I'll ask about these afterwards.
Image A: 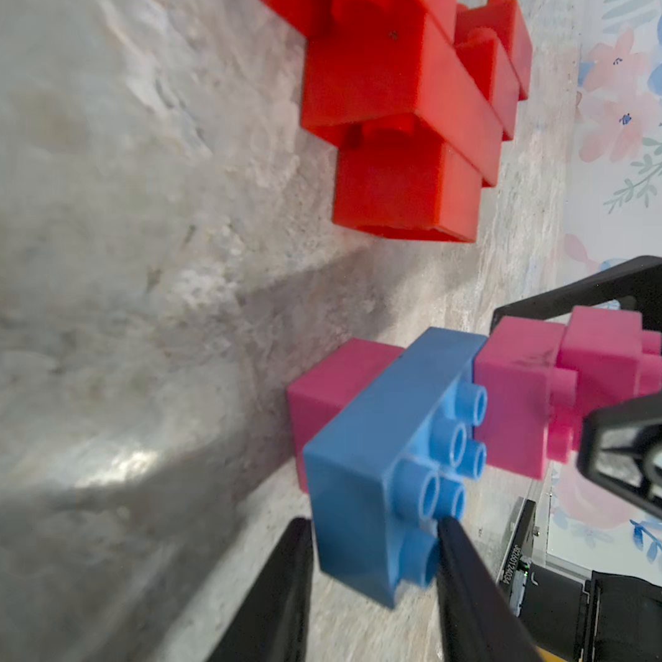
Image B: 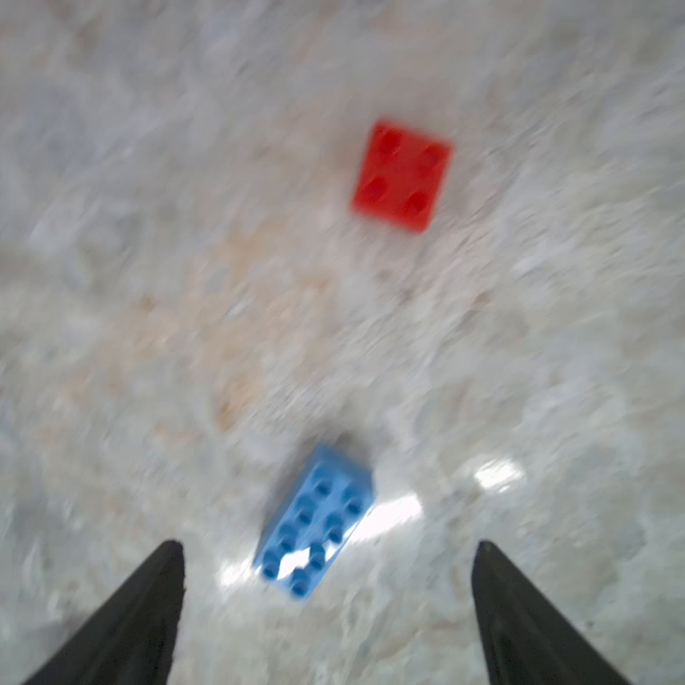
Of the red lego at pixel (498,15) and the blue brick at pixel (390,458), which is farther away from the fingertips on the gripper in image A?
the red lego

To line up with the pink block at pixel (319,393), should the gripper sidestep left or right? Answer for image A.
left

